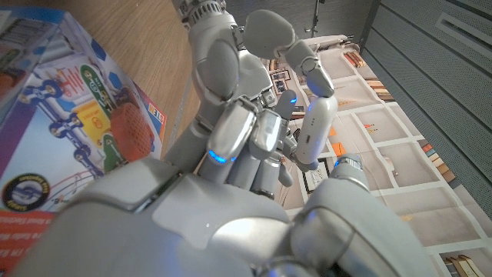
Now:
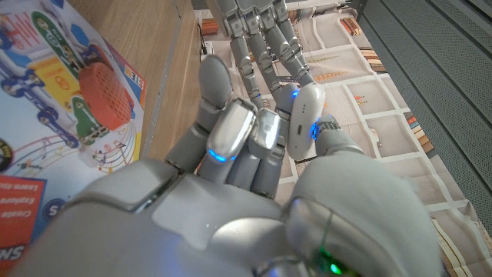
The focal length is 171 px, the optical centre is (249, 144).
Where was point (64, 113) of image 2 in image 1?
[95, 150]
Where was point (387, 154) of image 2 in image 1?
[405, 183]
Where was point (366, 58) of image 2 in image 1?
[372, 87]
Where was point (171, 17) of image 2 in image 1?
[189, 57]
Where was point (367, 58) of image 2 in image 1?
[374, 88]
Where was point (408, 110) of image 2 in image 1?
[422, 137]
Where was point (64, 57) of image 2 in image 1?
[101, 100]
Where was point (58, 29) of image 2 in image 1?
[99, 77]
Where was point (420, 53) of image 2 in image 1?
[426, 81]
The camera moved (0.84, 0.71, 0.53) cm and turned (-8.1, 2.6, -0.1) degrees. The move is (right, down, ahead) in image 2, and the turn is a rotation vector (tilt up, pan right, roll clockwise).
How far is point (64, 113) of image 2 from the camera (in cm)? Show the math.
In image 1: (95, 150)
Lens distortion: small
With the camera's turn undone = (95, 150) rotated by (8.1, -2.6, 0.1) degrees = (79, 125)
Parallax in x = 79 − 64 = 15 px
Pixels from centre = 79 − 249 = -170 px
Depth = (focal length × move right − pixels from centre × move ahead) ÷ parallax = (171 × 0.84 − (-170) × 0.53) ÷ 15 = (143.64 − (-90.1)) ÷ 15 = 233.74 ÷ 15 = 15.6 cm
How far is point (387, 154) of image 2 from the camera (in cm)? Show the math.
In image 1: (405, 183)
Lens distortion: small
With the camera's turn undone = (405, 183) rotated by (8.1, -2.6, 0.1) degrees = (388, 157)
Parallax in y = 157 − 154 = 3 px, too small to triangulate
Estimated depth ≈ 59.7 cm
